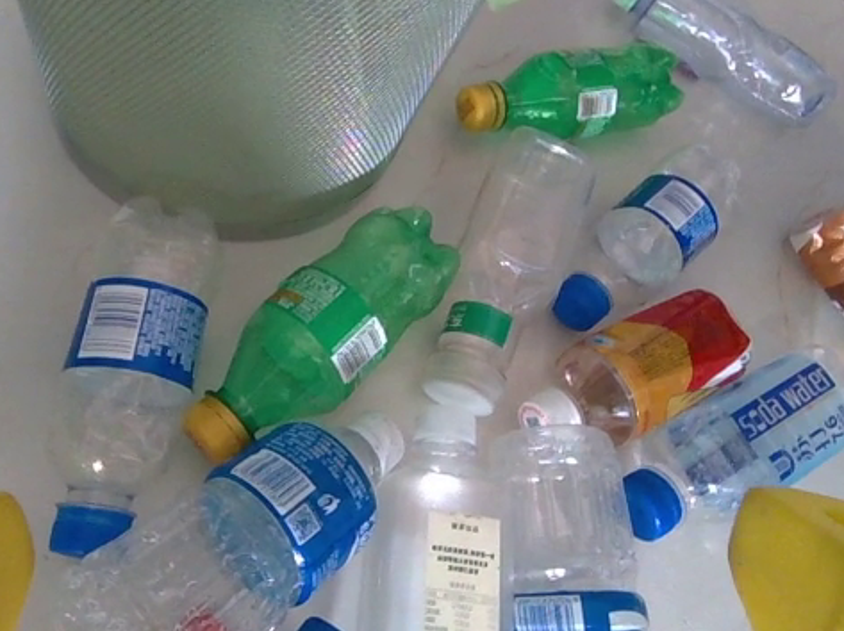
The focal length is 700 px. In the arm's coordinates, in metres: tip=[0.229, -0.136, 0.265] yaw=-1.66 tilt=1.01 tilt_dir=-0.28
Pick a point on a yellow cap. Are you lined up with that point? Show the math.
Yellow cap: at (216, 428)
Spot straight below the gripper: (233, 621)
Gap right in the image: about -0.011 m
Gap up in the image: about 0.075 m
Image right, in the arm's axes = (cos(yaw), sin(yaw)) = (cos(-1.66), sin(-1.66)) = (-0.089, -0.996)
Image up, in the arm's axes = (-sin(yaw), cos(yaw)) = (0.996, -0.089)
Move = gap right * image right + gap up * image up = -0.011 * (-0.089, -0.996) + 0.075 * (0.996, -0.089) = (0.076, 0.004) m
Goal = tip + move = (0.229, -0.136) + (0.076, 0.004) = (0.305, -0.132) m
Length of the move = sqrt(0.076^2 + 0.004^2) = 0.076 m
Lined up (within 0.02 m)? 0.076 >= 0.02, so no
